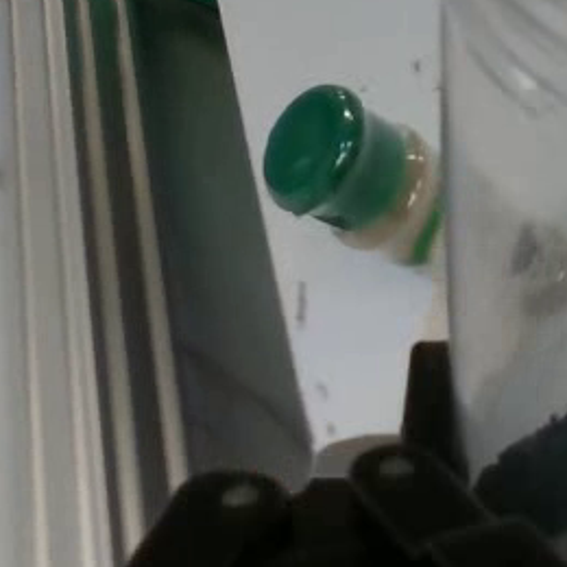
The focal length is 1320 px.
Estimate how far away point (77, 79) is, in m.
0.727
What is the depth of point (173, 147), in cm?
89.3
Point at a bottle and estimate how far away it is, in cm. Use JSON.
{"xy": [345, 166], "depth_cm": 34.7}
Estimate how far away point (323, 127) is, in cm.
35.5
